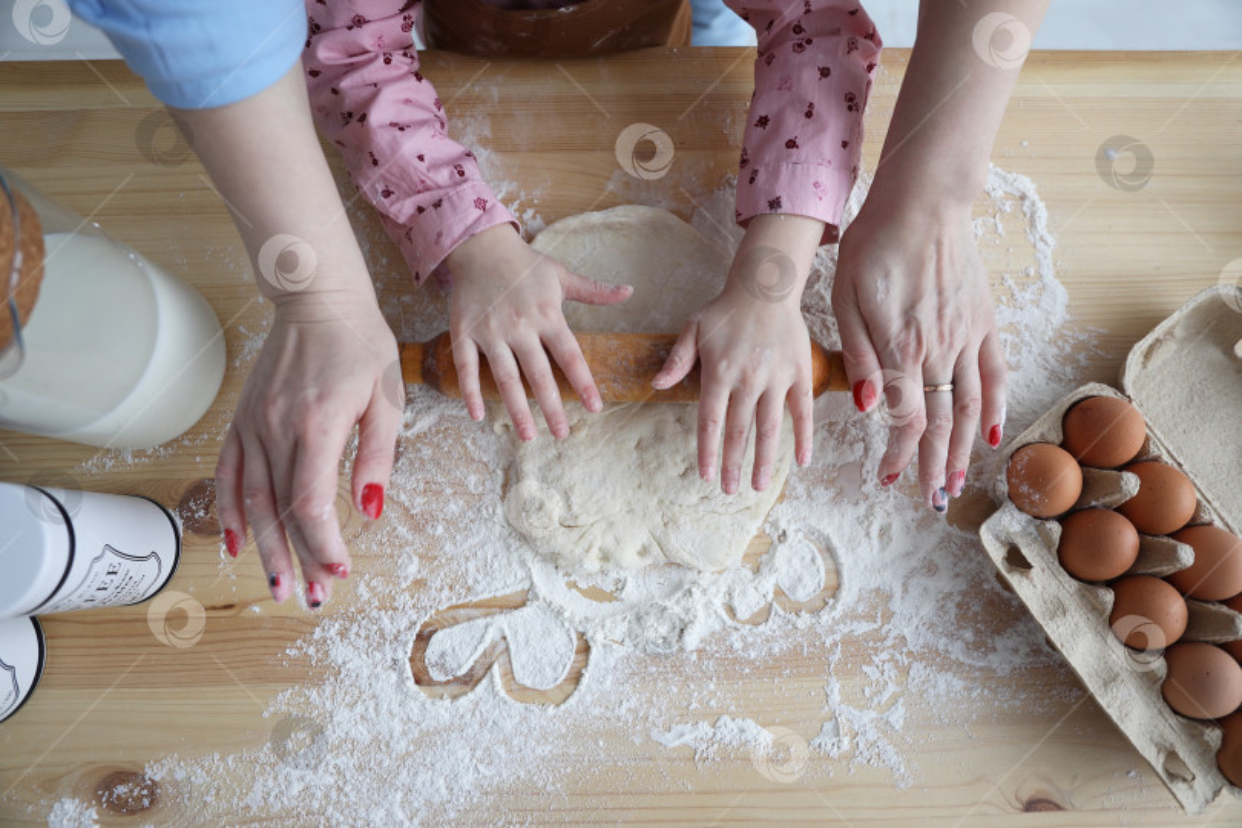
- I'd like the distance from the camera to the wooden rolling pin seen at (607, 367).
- The wooden rolling pin seen at (607, 367) appears at a camera distance of 20.0 inches.
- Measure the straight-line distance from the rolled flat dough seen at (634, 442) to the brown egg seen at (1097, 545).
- The rolled flat dough seen at (634, 442) and the brown egg seen at (1097, 545) sit about 10.7 inches from each other.
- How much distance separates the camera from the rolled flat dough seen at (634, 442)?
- Relative to the camera, the rolled flat dough seen at (634, 442) sits at a depth of 21.6 inches.
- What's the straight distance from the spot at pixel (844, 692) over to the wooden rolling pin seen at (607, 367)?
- The segment joining the spot at pixel (844, 692) and the wooden rolling pin seen at (607, 367) has a length of 9.6 inches.
